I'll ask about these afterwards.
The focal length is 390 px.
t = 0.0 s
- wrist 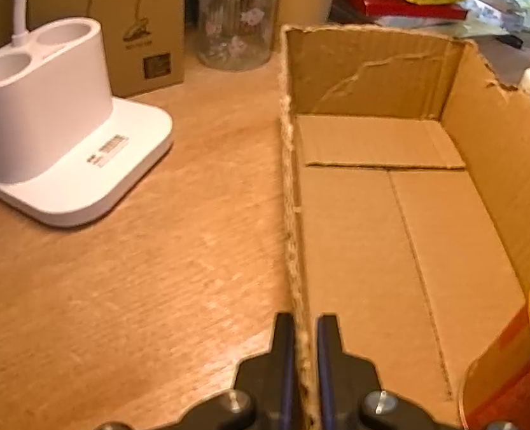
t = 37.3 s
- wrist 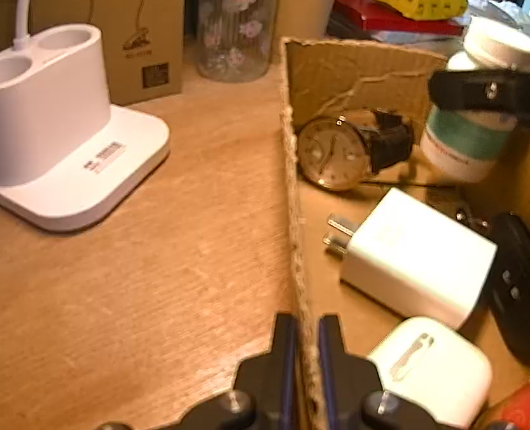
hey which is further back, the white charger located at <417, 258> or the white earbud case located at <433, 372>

the white charger

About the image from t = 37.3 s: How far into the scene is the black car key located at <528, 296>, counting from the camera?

13.6 centimetres

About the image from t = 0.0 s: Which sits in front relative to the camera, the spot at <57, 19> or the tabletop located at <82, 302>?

the tabletop located at <82, 302>

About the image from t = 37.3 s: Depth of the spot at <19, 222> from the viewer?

18.4 centimetres

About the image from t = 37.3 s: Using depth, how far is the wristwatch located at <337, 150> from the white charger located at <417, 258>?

7.6 centimetres

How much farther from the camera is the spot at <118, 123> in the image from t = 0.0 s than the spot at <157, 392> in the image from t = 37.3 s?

9.5 centimetres

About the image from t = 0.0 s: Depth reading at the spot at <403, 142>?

23.9 centimetres

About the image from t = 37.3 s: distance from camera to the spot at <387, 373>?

11.6 centimetres

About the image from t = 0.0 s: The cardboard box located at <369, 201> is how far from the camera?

20.4 centimetres

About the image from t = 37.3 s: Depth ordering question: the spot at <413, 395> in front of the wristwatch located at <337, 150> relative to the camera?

yes

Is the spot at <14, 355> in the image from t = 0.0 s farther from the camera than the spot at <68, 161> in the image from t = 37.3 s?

no

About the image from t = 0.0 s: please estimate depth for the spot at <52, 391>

12.5 centimetres

